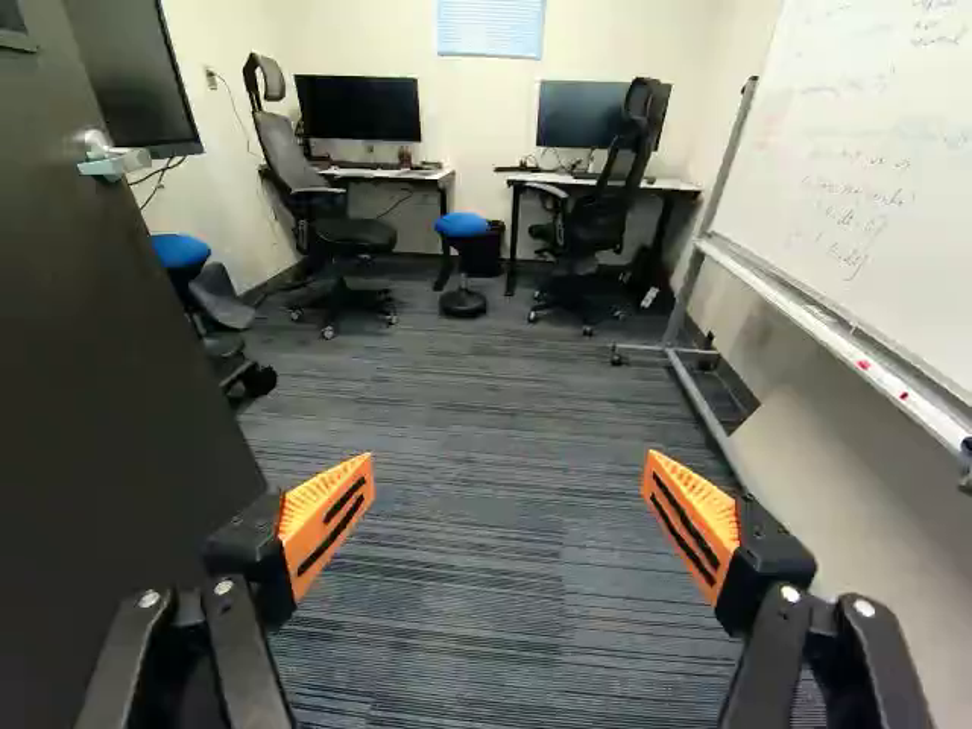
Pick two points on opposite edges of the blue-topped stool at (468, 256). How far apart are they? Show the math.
Physical span ≈ 62.4 cm
Edges: (467, 318), (469, 213)
Span in pixels = sqrt((469 - 467)^2 + (318 - 213)^2) = 105 px
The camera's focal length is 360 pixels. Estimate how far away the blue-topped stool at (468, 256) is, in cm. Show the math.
Distance = focal length * physical span / span in pixels = 360 * 62.4 / 105 = 213.9 cm
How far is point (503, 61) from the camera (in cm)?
236.2
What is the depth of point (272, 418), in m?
1.53
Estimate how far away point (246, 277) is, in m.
2.40
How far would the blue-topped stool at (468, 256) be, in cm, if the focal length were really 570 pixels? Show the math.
Distance = focal length * physical span / span in pixels = 570 * 62.4 / 105 = 338.7 cm
